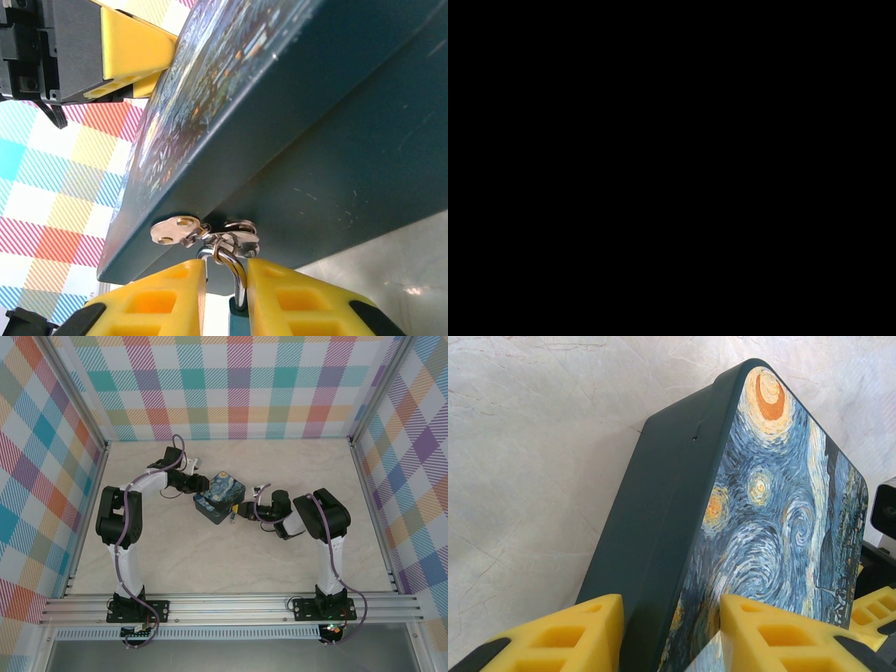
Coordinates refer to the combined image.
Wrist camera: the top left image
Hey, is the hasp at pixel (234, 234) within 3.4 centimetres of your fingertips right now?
Yes
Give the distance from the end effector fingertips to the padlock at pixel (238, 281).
About 0.006 metres
